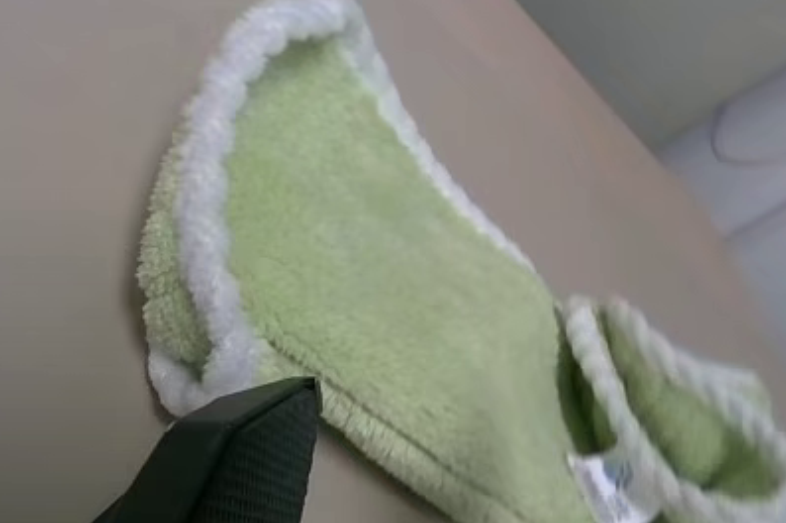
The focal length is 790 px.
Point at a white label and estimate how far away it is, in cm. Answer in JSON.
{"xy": [618, 506], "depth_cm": 24.3}
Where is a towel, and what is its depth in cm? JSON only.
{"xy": [315, 246], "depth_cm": 18.7}
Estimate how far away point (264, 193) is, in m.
0.181
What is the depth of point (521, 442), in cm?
22.3
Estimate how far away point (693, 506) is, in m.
0.239
